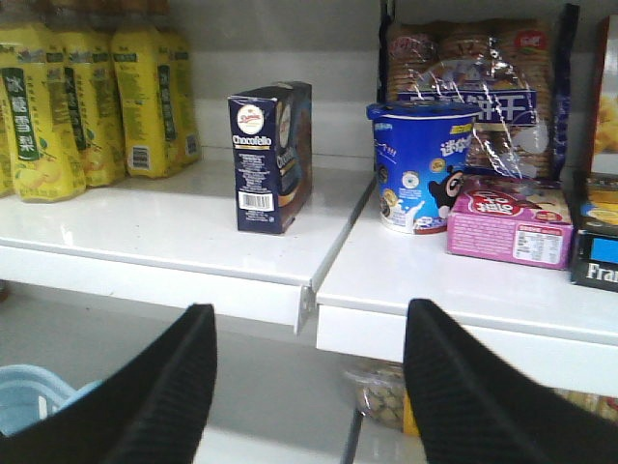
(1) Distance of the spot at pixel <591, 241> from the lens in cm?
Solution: 32.0
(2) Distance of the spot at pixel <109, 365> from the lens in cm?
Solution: 75.0
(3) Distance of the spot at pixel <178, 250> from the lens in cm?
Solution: 39.8
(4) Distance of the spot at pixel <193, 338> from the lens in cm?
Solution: 9.6
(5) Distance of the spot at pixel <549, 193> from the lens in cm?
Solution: 42.4
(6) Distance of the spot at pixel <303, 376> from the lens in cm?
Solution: 71.8
